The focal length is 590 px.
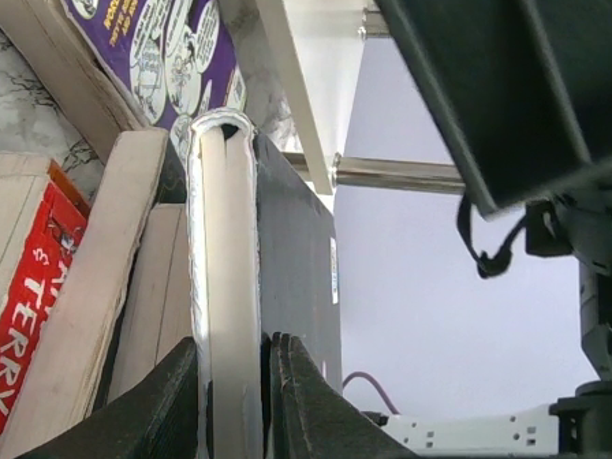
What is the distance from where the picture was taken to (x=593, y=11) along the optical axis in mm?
120

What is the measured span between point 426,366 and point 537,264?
231 mm

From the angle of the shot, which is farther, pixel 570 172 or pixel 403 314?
pixel 403 314

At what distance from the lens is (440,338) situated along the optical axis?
93.5 cm

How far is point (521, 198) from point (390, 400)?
89.2 centimetres

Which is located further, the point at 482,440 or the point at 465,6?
the point at 482,440

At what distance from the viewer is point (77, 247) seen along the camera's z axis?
16.6 cm

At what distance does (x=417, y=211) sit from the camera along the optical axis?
2.957ft

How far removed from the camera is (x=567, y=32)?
0.400ft

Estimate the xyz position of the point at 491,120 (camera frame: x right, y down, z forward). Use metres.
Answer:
(0.039, -0.023, 0.132)

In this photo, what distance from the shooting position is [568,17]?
0.120 metres

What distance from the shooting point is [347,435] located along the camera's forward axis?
83 millimetres

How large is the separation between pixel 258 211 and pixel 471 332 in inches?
33.03

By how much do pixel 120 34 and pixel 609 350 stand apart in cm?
24.7

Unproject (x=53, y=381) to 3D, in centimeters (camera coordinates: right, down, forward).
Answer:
(-6.3, 3.8, 14.2)

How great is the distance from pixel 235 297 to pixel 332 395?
0.129 ft

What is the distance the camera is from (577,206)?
220 mm

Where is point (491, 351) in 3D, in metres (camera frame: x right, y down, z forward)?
(0.283, 0.189, 0.919)

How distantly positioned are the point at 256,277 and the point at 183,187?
76 millimetres

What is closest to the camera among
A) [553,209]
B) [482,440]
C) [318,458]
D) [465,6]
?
[318,458]

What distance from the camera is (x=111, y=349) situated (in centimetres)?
15.1

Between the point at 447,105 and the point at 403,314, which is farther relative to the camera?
the point at 403,314

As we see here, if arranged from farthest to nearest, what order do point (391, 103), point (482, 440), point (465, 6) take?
point (391, 103), point (482, 440), point (465, 6)
